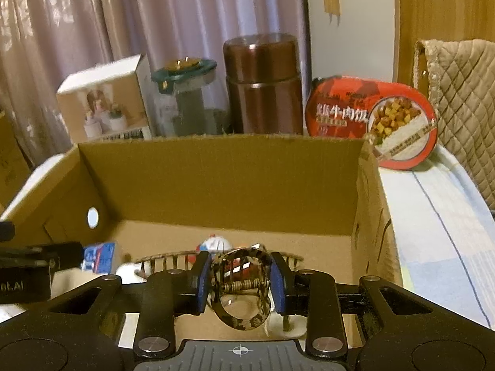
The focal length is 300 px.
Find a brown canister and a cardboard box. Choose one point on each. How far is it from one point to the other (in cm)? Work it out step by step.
Brown canister: at (263, 81), depth ≈ 38.9 cm
Cardboard box: at (87, 96), depth ≈ 37.5 cm
Difference across the image ≈ 25.3 cm
Depth difference = 38.9 − 37.5 = 1.4 cm
Distance = √(difference across the image² + depth difference²) = √(25.3² + 1.4²) = 25.3 cm
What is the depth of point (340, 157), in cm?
26.5
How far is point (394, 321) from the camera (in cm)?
6.1
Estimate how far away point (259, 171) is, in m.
0.295
